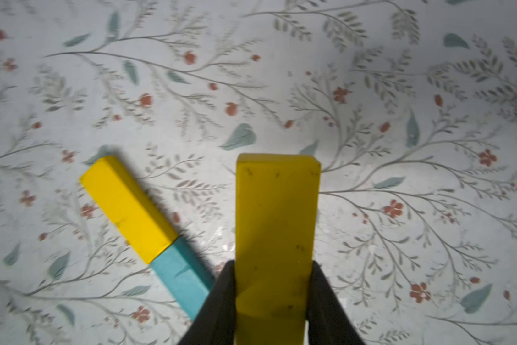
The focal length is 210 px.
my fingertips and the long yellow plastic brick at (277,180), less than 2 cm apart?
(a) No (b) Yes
(a)
